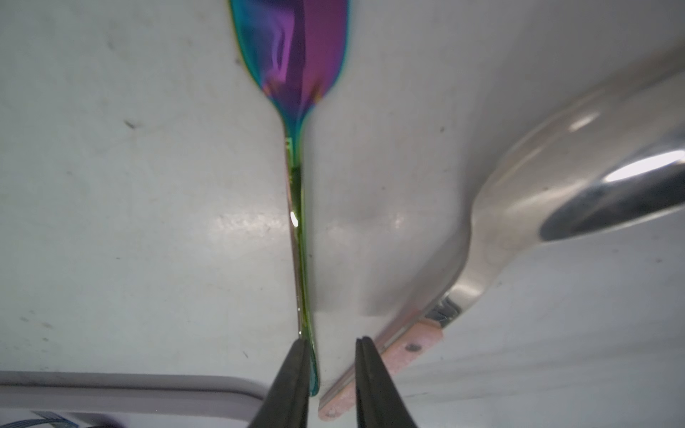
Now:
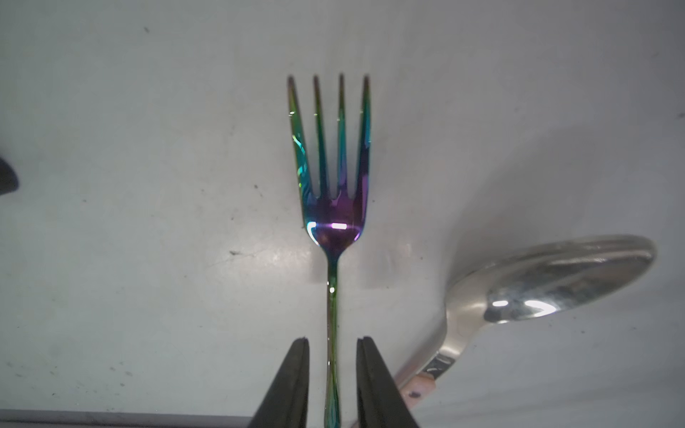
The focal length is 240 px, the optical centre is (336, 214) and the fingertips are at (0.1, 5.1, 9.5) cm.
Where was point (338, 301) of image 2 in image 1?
[308, 214]
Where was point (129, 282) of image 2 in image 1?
out of view
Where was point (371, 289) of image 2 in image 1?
[358, 193]
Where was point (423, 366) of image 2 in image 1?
[428, 309]
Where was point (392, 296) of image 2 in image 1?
[391, 204]
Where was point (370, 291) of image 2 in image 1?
[357, 196]
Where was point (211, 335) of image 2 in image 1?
[136, 271]
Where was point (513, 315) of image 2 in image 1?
[588, 226]
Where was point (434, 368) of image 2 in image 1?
[442, 315]
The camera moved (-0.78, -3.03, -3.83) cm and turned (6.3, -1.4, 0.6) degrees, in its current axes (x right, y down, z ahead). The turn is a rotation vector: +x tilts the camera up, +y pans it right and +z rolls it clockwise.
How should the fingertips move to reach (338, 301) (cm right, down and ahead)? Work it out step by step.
Match in image 1: (308, 214)
Lens distortion: small, but non-square pixels can throw off triangulation
Depth ≈ 11.3 cm
Right of the camera ≈ 0.1 cm
Down from the camera ≈ 3.8 cm
Offset = (right, down, depth) - fingertips = (0.1, 3.8, 11.3) - (0.1, 5.1, 9.5) = (0.0, -1.3, 1.8) cm
Between the fingers? no
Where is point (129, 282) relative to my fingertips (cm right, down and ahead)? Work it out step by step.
Match in image 1: out of view, so can't triangulate
Depth ≈ 11.9 cm
Right of the camera ≈ -10.3 cm
Down from the camera ≈ 3.2 cm
Offset = (right, down, depth) - fingertips = (-10.3, 3.2, 11.9) - (0.1, 5.1, 9.5) = (-10.4, -1.9, 2.4) cm
Between the fingers? no
